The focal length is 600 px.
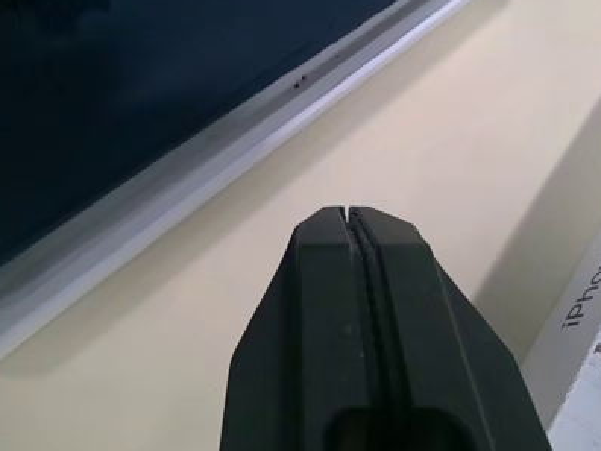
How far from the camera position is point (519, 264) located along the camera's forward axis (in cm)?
16.1

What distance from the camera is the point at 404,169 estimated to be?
0.516 ft

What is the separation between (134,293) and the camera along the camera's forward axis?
13.0cm

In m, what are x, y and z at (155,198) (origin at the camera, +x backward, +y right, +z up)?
(-0.133, -0.032, 0.006)

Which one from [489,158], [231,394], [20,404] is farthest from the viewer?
[489,158]

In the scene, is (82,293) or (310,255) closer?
(310,255)

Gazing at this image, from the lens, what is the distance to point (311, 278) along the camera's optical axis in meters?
0.071

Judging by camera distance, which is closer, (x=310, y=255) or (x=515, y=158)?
(x=310, y=255)

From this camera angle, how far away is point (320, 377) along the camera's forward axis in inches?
2.37

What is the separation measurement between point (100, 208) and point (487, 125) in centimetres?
10.6

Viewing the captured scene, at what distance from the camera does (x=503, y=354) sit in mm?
67

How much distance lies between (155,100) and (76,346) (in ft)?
0.178

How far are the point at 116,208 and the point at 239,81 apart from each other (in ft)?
0.132

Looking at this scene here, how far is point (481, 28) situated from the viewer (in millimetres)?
172

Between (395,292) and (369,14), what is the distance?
10.5cm

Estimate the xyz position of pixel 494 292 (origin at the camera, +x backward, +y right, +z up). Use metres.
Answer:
(-0.158, 0.050, -0.017)

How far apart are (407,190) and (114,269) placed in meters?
0.076

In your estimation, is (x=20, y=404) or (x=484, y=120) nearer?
(x=20, y=404)

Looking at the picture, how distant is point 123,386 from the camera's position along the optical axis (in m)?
0.127

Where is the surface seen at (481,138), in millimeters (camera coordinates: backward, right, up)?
(-167, 51, 24)

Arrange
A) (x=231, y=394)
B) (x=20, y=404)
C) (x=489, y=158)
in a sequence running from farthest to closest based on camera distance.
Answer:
(x=489, y=158) → (x=20, y=404) → (x=231, y=394)

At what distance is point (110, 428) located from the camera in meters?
0.125

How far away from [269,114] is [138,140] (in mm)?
33
